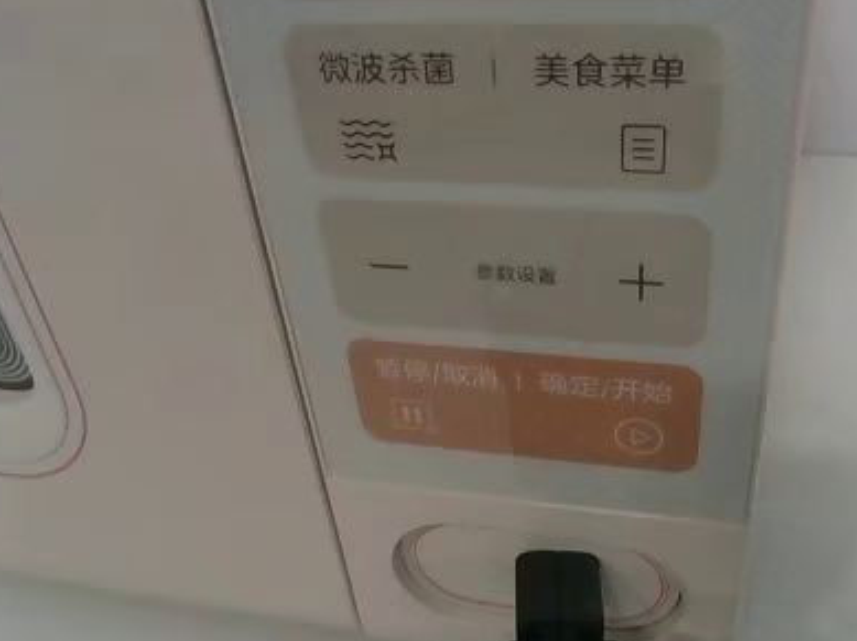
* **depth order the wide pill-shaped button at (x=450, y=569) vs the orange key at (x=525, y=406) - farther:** wide pill-shaped button
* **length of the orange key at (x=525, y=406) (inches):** 2
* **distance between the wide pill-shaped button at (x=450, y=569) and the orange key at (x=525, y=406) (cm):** 5
